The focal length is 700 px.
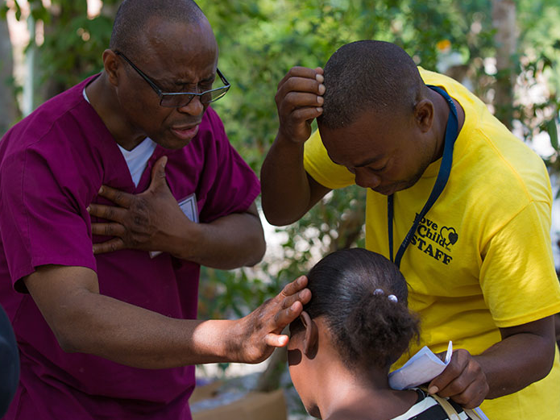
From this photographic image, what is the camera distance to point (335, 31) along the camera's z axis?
149 inches

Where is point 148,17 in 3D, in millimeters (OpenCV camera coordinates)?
(-385, -564, 2039)

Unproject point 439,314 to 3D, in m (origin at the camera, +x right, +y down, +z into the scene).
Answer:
(0.48, 0.31, 2.07)

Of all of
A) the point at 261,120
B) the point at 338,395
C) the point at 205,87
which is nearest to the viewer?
the point at 338,395

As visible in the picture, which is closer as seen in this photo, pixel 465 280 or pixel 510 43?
pixel 465 280

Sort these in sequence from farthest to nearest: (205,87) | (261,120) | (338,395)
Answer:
1. (261,120)
2. (205,87)
3. (338,395)

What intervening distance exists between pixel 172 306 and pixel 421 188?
35.5 inches

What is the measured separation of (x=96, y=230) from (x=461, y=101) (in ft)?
3.78

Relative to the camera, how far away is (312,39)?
4.60 metres

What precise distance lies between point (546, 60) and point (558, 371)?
6.16ft

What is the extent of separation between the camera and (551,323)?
74.3 inches

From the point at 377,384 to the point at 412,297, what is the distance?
0.42 metres

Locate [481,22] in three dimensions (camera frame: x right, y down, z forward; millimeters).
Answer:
(2063, -1915, 7102)

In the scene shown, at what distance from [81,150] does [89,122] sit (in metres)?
0.10

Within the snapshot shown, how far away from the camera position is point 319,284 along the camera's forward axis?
71.8 inches

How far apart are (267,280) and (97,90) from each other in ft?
12.2

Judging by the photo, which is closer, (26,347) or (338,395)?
(338,395)

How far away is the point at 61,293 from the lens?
1.85 metres

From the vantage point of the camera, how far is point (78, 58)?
177 inches

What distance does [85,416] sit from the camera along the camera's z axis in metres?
2.11

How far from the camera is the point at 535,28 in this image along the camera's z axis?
8405 mm

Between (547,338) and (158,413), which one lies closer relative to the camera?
(547,338)

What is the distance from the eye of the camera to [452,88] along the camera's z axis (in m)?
2.10
